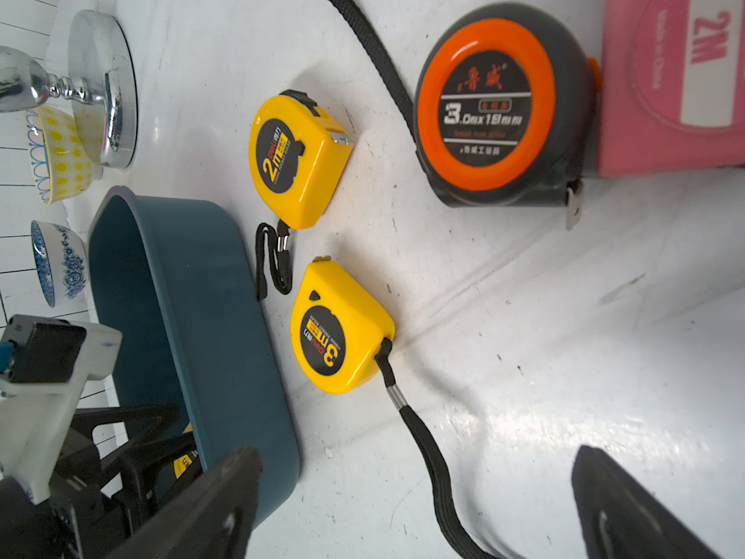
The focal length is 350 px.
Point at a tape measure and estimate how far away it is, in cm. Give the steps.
Location: (505, 89)
Opposite edges: (414, 104), (595, 104)
Span in pixels = 595 − 414 = 181 px
Actual span ≈ 5.4 cm
Depth = focal length × actual span ÷ span in pixels = 350 × 5.4 ÷ 181 = 10.4 cm
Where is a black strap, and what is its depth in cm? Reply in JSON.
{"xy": [466, 546], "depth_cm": 16.4}
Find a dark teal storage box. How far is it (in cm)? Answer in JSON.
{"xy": [173, 288], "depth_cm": 21.2}
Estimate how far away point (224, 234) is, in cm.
25.4
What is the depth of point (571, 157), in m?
0.10
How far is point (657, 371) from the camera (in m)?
0.12
